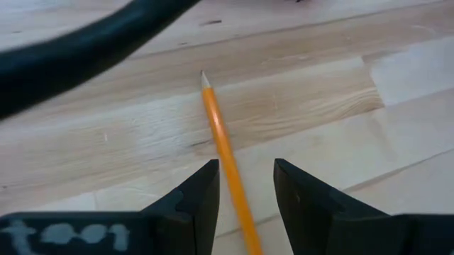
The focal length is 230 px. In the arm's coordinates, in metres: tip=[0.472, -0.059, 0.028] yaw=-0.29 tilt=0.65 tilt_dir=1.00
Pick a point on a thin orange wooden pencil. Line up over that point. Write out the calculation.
Thin orange wooden pencil: at (225, 156)
Where the gripper would land: (236, 174)
Error right in the image ~ -0.005 m
Error up in the image ~ 0.011 m
Image right, in the arm's axes = (cos(yaw), sin(yaw)) = (cos(-0.29), sin(-0.29)) = (0.958, -0.286)
Image up, in the arm's axes = (-sin(yaw), cos(yaw)) = (0.286, 0.958)
Move = error right * image right + error up * image up = -0.005 * (0.958, -0.286) + 0.011 * (0.286, 0.958) = (-0.002, 0.012) m
Target = tip + move = (0.472, -0.059) + (-0.002, 0.012) = (0.470, -0.047) m
Distance to move = sqrt((-0.002)**2 + 0.012**2) = 0.012 m
Lined up before the move (within 0.02 m)? 0.012 < 0.02, so yes
